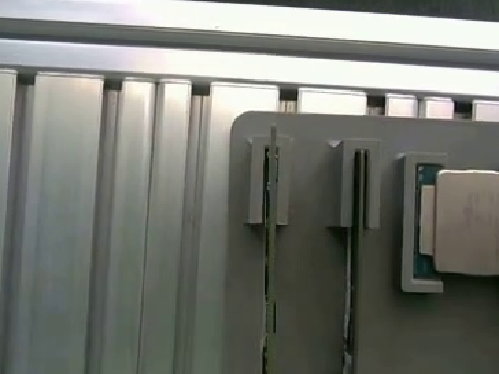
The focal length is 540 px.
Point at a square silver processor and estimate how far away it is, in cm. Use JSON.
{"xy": [479, 232], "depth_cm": 22.3}
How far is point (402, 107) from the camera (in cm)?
24.5
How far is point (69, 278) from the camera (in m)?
0.239
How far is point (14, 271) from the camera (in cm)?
24.0
